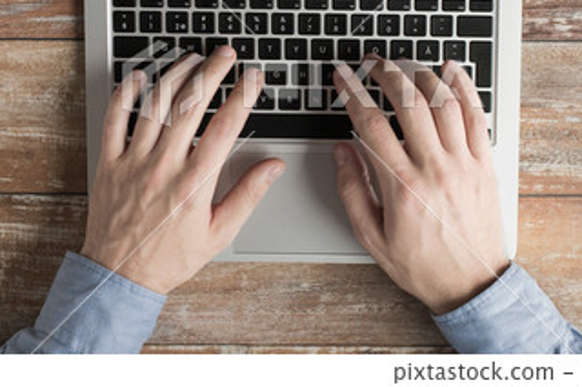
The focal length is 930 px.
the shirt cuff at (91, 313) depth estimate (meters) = 0.652
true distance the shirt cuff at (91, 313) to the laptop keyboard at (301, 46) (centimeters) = 23.8
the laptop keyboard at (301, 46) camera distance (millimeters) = 661
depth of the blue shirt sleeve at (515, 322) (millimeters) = 660
